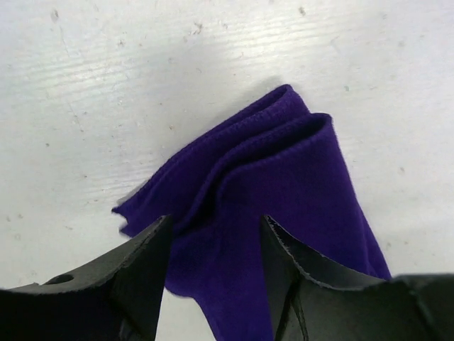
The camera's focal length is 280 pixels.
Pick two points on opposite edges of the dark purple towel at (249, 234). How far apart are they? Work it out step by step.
Real size ≈ 14.5 cm
Edge pixels: (167, 287), (348, 173)
Size in the image = √((348 - 167)² + (287 - 173)²) = 214 px
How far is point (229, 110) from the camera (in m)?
0.172
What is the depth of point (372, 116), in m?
0.182
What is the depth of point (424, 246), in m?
0.226
